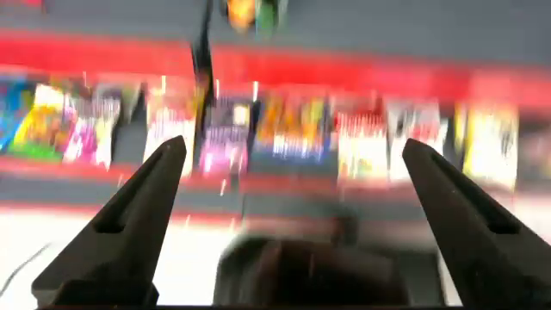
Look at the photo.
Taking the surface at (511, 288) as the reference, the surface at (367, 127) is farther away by 0.607 m.
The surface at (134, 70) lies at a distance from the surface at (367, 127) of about 0.538 m.
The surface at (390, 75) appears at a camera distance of 0.269 m.
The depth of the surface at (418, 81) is 0.274 m.
